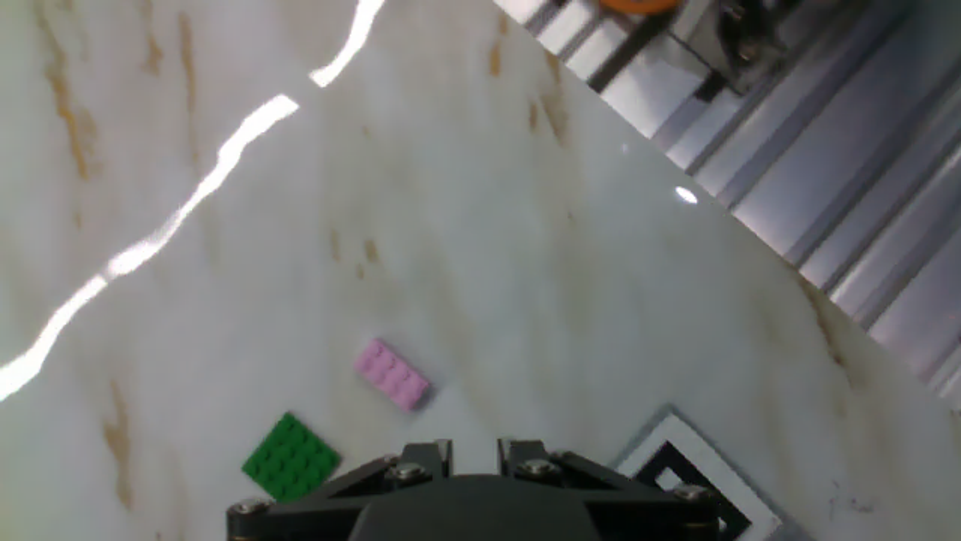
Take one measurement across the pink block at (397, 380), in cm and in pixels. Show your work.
Actual size ≈ 3.2 cm
Opposite edges: (364, 352), (419, 398)
Size in the image = sqrt((419 - 364)^2 + (398 - 352)^2) = 72 px
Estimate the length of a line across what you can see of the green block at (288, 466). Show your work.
Actual size ≈ 3.1 cm
Opposite edges: (267, 491), (314, 436)
Size in the image = sqrt((314 - 267)^2 + (491 - 436)^2) = 72 px
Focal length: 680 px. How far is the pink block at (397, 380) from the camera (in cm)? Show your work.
Depth = focal length * actual size / size in the image = 680 * 3.2 / 72 = 30.2 cm
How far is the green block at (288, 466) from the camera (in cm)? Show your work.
Depth = focal length * actual size / size in the image = 680 * 3.1 / 72 = 29.3 cm
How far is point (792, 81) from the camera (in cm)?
31.8
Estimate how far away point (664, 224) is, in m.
0.312
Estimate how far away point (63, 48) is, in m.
0.323
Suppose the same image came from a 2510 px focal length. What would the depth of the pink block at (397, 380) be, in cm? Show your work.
Depth = focal length * actual size / size in the image = 2510 * 3.2 / 72 = 111.6 cm
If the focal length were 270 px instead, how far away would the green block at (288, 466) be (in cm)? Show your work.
Depth = focal length * actual size / size in the image = 270 * 3.1 / 72 = 11.6 cm
